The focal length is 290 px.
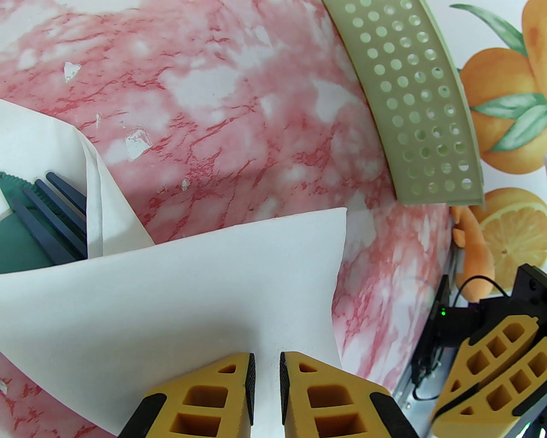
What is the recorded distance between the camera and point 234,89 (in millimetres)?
118

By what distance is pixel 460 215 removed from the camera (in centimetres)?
47.7

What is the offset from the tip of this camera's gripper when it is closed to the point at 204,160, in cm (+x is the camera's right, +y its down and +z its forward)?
(-1.8, -6.8, 1.4)

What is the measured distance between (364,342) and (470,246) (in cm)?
43.7

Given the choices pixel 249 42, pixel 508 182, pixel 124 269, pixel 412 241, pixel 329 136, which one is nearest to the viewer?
pixel 124 269

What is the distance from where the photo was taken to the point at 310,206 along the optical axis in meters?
0.150

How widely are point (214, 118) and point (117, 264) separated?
0.236 ft

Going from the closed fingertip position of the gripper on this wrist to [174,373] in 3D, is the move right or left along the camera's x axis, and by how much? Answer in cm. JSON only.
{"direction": "left", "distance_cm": 2.1}

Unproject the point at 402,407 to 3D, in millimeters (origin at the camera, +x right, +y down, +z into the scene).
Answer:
(168, 231, 265)

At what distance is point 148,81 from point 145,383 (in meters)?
0.099

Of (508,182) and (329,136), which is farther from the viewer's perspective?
(508,182)

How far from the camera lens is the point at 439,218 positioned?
39.5cm

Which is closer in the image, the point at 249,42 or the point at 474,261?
the point at 249,42

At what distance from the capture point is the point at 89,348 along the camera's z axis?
0.054 m

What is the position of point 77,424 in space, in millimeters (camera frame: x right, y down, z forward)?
(-63, 68, 58)

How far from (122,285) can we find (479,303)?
0.422 m

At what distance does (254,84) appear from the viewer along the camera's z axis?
127mm

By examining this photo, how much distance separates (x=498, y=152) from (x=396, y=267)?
1.483 feet

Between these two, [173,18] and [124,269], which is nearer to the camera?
[124,269]

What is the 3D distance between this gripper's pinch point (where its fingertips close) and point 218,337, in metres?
0.017

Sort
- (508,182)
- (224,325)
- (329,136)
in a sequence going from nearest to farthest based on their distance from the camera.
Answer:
(224,325) → (329,136) → (508,182)

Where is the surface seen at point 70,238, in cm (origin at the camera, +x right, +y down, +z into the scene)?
(-5.1, 0.5, 6.2)

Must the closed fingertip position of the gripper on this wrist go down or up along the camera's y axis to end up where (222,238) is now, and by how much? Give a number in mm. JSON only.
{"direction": "up", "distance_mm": 41}

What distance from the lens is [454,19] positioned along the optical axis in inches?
14.16

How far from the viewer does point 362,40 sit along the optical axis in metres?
0.189

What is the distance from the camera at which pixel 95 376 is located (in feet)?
0.179

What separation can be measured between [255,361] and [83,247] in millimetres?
69
